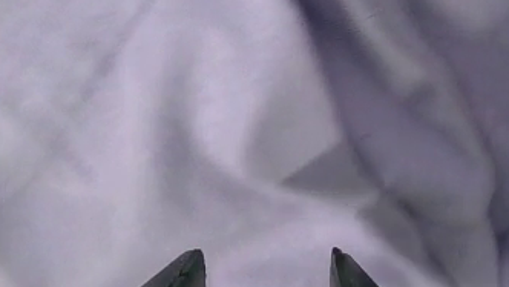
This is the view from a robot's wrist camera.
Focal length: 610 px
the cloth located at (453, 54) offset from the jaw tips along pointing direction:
2.6 centimeters
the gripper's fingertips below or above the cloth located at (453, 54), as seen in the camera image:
below
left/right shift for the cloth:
right 4.1 centimeters
